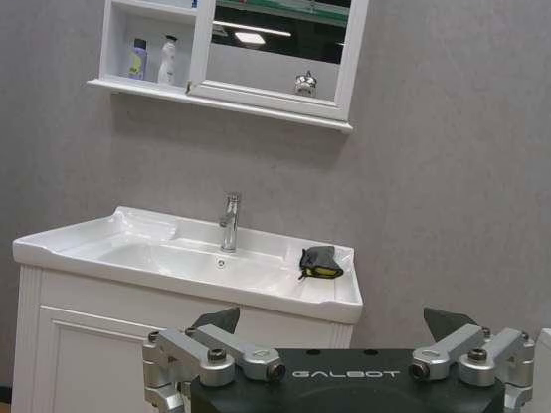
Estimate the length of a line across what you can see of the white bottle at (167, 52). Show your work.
Actual size ~ 13.9 cm
Edges: (165, 83), (169, 35)
Size in pixels = sqrt((169 - 165)**2 + (83 - 35)**2) = 48 px
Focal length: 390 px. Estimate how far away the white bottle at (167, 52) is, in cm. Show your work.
Distance = focal length * actual size / size in pixels = 390 * 13.9 / 48 = 112.9 cm
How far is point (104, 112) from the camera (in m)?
1.266
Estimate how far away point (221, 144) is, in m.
1.265
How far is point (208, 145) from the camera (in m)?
1.267
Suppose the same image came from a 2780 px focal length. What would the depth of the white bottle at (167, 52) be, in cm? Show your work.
Distance = focal length * actual size / size in pixels = 2780 * 13.9 / 48 = 805.0 cm
